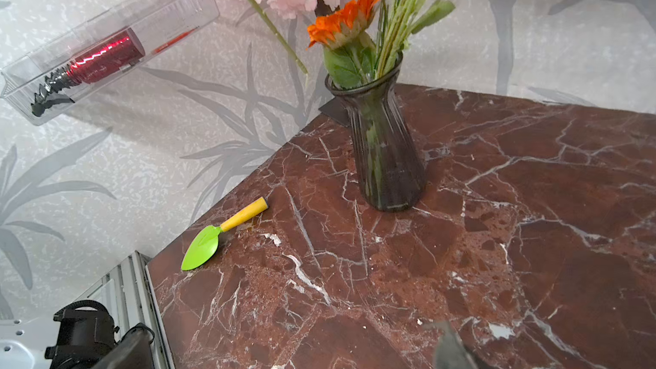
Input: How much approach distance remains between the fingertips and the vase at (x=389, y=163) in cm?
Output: 31.9
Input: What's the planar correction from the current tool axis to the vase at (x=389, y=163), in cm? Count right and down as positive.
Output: +13.9, +7.7
